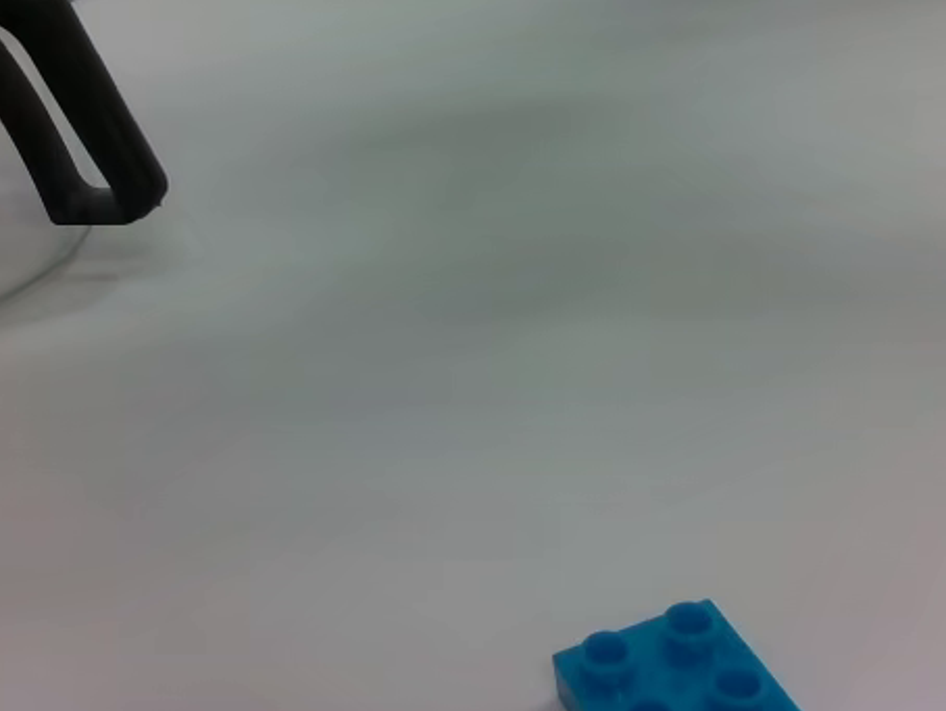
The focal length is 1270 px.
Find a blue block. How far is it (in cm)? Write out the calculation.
Position in the image: (678, 668)
Edge pixels: (555, 660), (757, 660)
Size in the image = 757 - 555 = 202 px
Physical size ≈ 3.4 cm
Distance from the camera = focal length · physical size / size in the image = 1270 · 3.4 / 202 = 21.4 cm
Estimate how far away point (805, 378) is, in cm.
30.1
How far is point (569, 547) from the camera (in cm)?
26.6
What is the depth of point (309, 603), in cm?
26.7
